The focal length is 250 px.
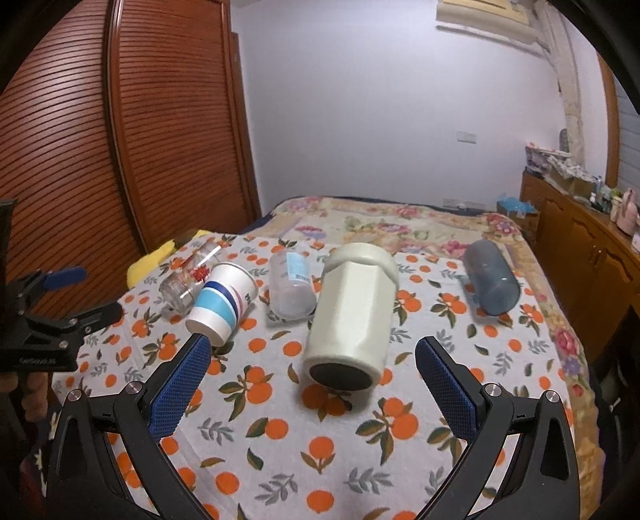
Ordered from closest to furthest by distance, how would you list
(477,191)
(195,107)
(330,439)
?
(330,439), (195,107), (477,191)

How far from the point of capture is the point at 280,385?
223 millimetres

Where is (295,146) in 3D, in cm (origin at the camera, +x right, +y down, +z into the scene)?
(-16.5, -109.0, 206.5)

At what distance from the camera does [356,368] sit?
0.574 ft

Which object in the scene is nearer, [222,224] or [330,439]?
[330,439]

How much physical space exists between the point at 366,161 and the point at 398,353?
201.6 cm

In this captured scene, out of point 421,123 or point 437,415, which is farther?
point 421,123

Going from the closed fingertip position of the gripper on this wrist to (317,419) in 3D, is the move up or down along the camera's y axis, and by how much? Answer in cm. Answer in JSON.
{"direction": "down", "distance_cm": 10.2}

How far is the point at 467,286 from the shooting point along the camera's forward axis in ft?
1.050

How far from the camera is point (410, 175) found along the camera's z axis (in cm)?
190.4

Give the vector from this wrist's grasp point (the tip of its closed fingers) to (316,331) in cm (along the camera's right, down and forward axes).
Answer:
(0.1, 2.0, 7.5)

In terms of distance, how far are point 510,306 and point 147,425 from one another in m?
0.366

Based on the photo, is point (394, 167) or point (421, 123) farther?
point (394, 167)

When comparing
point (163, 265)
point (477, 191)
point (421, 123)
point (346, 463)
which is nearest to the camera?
point (346, 463)

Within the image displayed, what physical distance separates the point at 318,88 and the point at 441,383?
2.233 meters

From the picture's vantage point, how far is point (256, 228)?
117.2 cm

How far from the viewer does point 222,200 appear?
3.798 feet

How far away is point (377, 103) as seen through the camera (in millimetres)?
1640

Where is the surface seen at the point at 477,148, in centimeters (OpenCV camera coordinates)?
(137.9, -98.3, 155.4)

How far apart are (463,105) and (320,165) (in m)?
1.405

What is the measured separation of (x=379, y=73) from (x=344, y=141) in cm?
70.0

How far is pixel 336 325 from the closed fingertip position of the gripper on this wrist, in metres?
0.069

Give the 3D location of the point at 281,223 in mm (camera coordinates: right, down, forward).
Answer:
(-155, -201, 1176)

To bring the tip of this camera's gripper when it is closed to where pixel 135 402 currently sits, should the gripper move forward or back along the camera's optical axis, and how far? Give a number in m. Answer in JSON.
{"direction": "back", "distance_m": 0.075}

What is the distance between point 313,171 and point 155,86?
5.491ft

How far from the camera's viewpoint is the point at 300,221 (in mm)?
1189

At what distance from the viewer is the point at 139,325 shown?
0.969 ft
